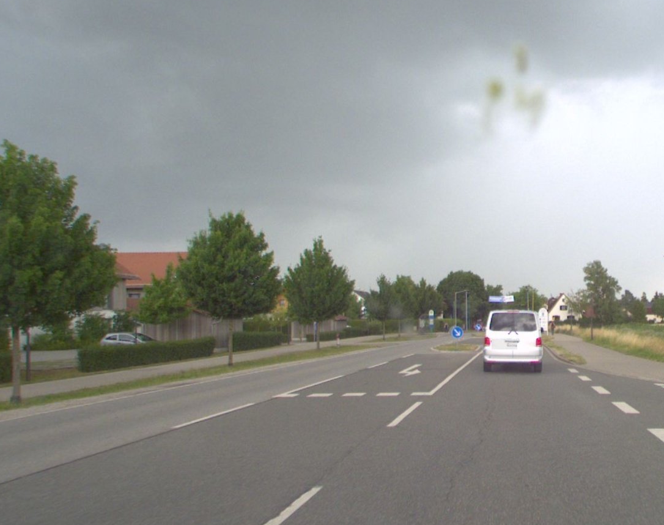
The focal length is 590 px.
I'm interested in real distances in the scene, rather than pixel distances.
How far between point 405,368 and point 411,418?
10.7 metres

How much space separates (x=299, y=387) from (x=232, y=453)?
7.99m

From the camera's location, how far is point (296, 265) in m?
41.6

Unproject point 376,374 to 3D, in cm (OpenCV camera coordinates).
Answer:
(145, 334, 1821)

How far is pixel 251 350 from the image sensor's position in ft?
145

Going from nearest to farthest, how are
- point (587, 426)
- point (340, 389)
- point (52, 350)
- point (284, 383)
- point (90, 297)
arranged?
1. point (587, 426)
2. point (340, 389)
3. point (284, 383)
4. point (90, 297)
5. point (52, 350)

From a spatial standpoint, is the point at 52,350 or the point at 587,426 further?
the point at 52,350

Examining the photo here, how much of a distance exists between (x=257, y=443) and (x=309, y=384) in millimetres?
7550

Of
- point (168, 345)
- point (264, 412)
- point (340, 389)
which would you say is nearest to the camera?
point (264, 412)

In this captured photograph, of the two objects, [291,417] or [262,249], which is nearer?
[291,417]

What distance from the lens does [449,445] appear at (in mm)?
7183

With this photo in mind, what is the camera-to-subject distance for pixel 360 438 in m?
7.99

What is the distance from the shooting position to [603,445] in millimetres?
6508

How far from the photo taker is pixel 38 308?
1838 centimetres

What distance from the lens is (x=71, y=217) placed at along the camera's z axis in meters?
19.9

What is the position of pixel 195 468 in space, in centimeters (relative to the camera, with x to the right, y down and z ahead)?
(-137, 219, 689)

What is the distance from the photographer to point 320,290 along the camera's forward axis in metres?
40.1

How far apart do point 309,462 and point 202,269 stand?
22.5 m

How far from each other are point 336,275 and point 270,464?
34.5m

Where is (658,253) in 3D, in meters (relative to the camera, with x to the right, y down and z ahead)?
(12.19, -0.50, 20.20)

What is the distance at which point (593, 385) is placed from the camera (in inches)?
515

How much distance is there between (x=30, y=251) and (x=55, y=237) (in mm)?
719
